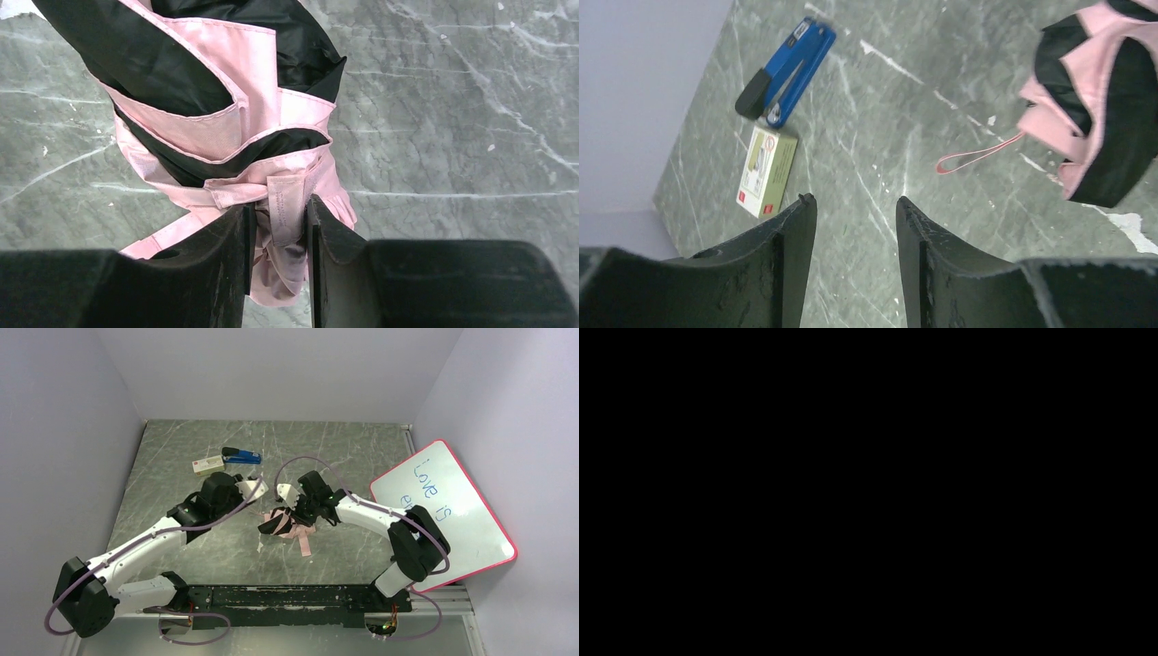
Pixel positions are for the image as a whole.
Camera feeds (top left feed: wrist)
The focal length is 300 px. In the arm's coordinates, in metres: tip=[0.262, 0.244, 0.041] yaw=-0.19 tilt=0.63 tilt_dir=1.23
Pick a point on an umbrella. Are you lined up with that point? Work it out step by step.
Umbrella: at (226, 102)
Spot straight below the gripper: (283, 199)
Gap right in the picture: about -0.021 m
Gap up in the picture: about 0.050 m
Picture right, in the arm's axes = (cos(yaw), sin(yaw)) = (cos(-0.19), sin(-0.19)) = (0.982, -0.189)
Picture up, in the arm's axes = (-sin(yaw), cos(yaw)) = (0.189, 0.982)
Move = gap right * picture right + gap up * picture up = -0.021 * (0.982, -0.189) + 0.050 * (0.189, 0.982) = (-0.011, 0.053) m
Goal = tip + move = (0.262, 0.244) + (-0.011, 0.053) = (0.251, 0.297) m
Length of the move = sqrt((-0.011)^2 + 0.053^2) = 0.054 m
Lined up (within 0.02 m)? 0.054 >= 0.02, so no
